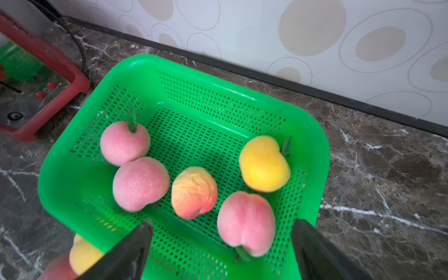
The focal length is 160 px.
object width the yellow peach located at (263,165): 7.3 centimetres
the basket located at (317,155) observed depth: 20.7 centimetres
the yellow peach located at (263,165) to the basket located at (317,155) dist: 7.1 centimetres
